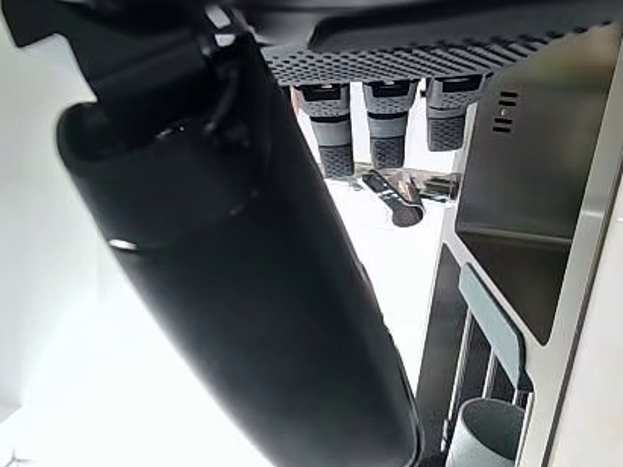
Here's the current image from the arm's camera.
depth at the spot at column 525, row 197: 49.5 cm.
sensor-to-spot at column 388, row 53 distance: 8.0 cm.
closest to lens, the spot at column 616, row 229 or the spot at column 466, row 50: The spot at column 466, row 50.
